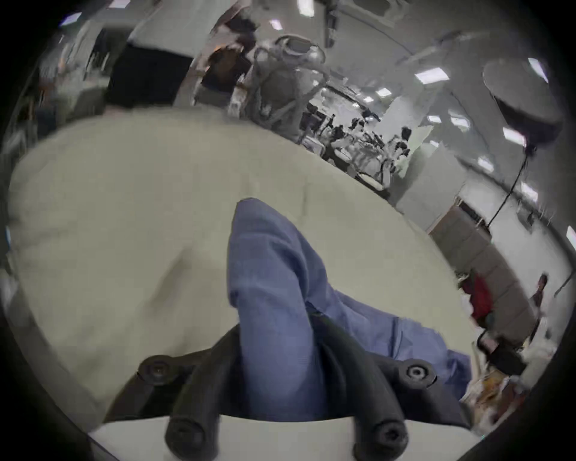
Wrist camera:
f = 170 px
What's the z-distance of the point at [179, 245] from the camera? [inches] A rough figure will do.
7 inches.

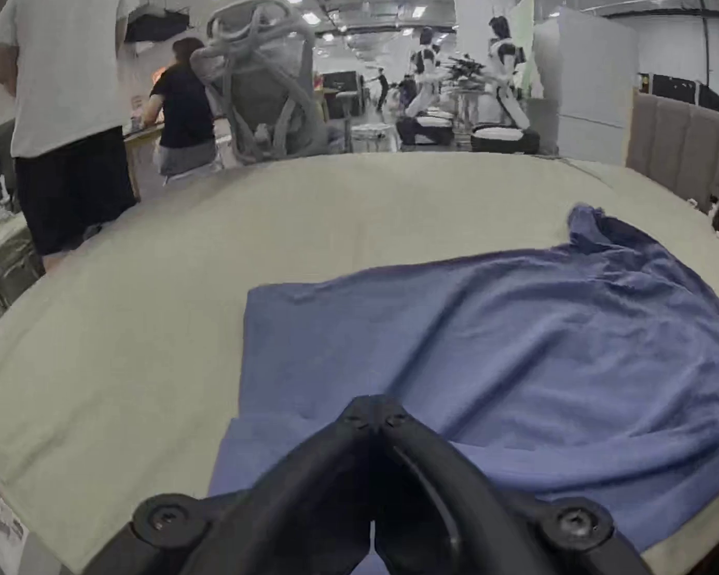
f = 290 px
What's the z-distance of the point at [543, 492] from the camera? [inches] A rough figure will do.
6 inches.

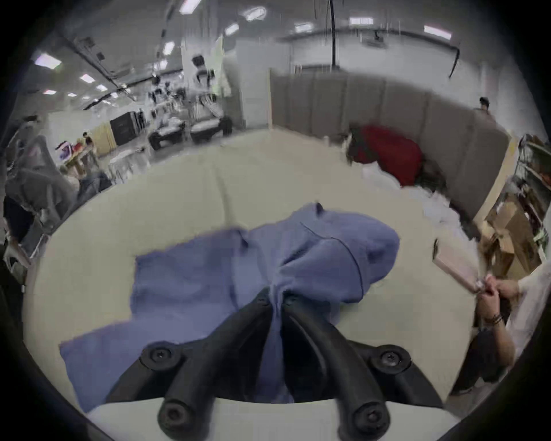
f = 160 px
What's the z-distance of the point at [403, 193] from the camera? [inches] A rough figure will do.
15 inches.

